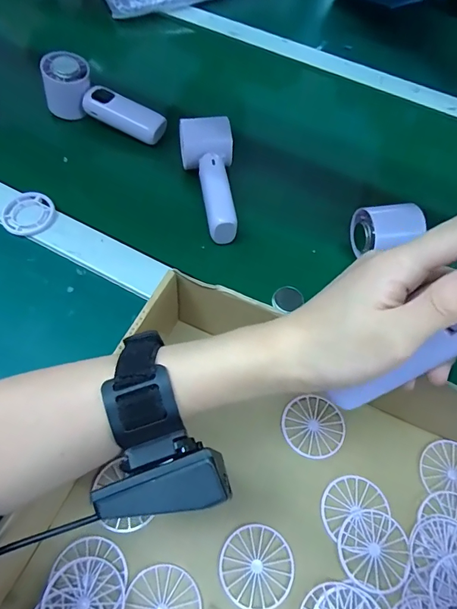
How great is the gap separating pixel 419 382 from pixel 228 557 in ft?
0.68

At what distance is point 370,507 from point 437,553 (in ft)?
0.17

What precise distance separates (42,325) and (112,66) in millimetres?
632

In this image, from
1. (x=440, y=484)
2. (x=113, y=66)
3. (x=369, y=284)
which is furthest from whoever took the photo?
(x=113, y=66)

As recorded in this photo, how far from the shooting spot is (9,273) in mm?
403

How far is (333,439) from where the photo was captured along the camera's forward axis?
0.33 m

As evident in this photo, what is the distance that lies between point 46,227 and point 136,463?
0.30m

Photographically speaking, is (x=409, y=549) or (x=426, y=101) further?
(x=426, y=101)

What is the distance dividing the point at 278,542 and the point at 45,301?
28.8cm

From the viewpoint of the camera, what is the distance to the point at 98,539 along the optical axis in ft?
0.95

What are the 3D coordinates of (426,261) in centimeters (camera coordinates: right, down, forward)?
(9.3, -2.0, 19.5)

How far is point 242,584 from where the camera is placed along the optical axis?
28.2 centimetres

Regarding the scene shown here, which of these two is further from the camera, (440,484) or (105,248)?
(105,248)

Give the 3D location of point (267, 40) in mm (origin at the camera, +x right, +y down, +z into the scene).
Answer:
(60, -406, 643)

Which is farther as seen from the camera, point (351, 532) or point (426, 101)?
point (426, 101)

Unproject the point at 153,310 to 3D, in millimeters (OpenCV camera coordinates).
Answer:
(-55, 4, 307)

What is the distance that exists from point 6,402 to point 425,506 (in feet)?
0.97

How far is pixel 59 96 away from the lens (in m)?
0.50

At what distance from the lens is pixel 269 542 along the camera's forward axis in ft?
0.97

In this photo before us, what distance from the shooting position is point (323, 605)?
27.6cm

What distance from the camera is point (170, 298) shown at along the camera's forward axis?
0.33 m

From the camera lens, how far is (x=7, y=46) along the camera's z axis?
980 millimetres

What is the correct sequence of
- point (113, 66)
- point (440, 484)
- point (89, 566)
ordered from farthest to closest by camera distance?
point (113, 66), point (440, 484), point (89, 566)
